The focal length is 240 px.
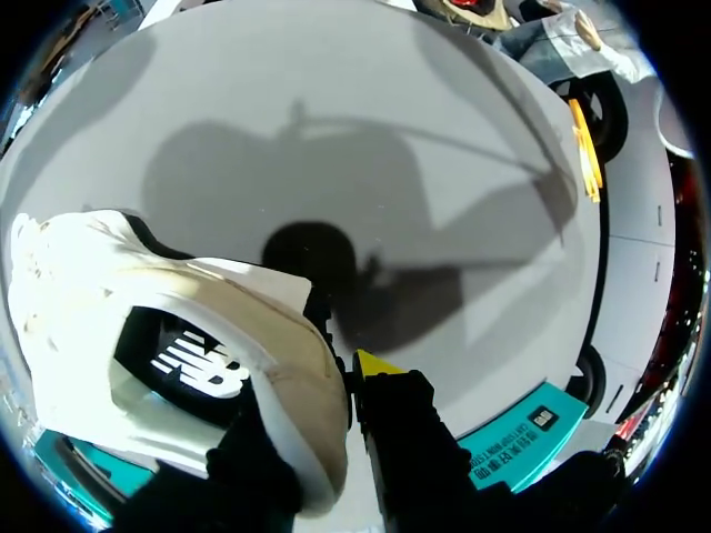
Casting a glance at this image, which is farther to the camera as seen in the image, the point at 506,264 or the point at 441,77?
the point at 506,264

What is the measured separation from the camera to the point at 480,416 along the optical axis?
0.882 ft

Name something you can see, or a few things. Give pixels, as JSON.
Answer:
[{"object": "black insole", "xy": [190, 368]}]

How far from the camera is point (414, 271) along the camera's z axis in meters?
0.196

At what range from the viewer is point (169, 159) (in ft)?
0.428

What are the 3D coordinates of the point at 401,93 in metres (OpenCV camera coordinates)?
(0.048, -0.157, 0.169)

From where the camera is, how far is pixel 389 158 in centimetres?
17.6

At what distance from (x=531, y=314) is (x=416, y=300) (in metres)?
0.220

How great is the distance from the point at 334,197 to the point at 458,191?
0.118 m

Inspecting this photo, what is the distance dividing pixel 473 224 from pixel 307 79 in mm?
203

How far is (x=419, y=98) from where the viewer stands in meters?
0.173

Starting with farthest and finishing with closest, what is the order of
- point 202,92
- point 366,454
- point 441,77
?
point 366,454 → point 441,77 → point 202,92

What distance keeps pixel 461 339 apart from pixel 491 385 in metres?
0.130

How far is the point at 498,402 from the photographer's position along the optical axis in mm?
276

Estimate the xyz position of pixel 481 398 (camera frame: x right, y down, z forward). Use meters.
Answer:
(0.190, 0.189, 0.258)

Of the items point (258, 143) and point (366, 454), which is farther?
point (366, 454)

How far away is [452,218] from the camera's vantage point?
199 millimetres

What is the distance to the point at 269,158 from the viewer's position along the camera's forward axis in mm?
153
